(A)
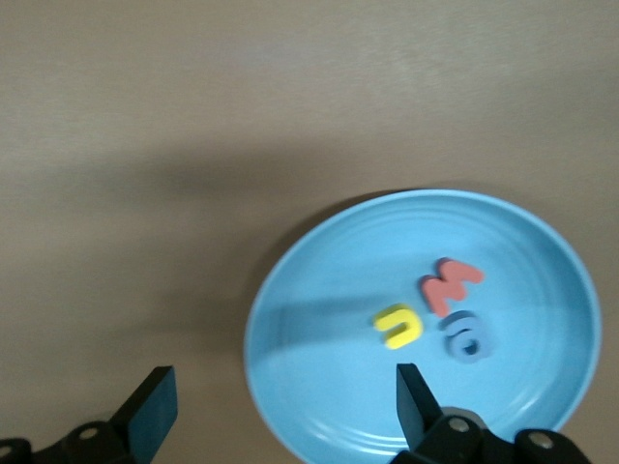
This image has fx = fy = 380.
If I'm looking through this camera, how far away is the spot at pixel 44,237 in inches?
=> 8.6 inches
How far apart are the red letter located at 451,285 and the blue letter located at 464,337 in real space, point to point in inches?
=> 1.4 inches
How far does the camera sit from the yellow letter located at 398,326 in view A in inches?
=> 8.8 inches
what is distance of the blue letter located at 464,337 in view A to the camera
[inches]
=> 8.6 inches
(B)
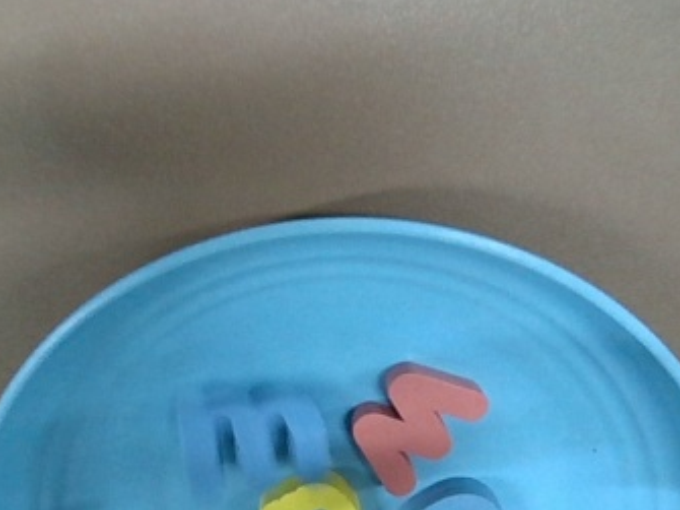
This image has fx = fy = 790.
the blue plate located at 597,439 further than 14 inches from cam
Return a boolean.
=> False
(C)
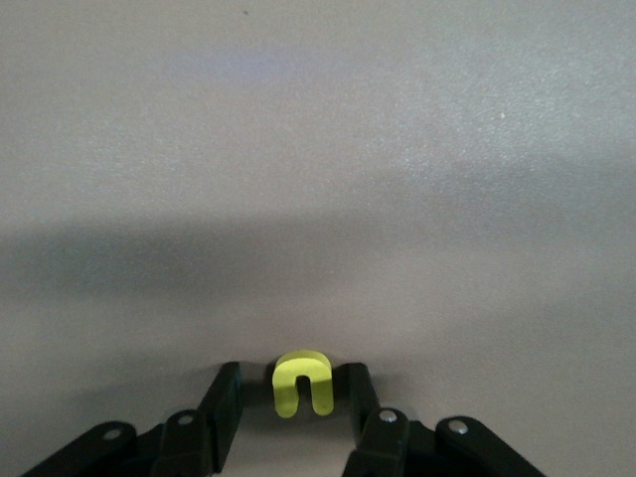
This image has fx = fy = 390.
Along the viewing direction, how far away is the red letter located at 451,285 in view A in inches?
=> 8.2 inches
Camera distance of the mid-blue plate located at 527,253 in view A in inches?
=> 8.1 inches
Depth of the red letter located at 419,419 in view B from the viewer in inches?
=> 7.6 inches
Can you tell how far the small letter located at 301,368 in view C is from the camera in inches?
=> 5.8 inches
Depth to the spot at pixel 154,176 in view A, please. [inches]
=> 8.2 inches
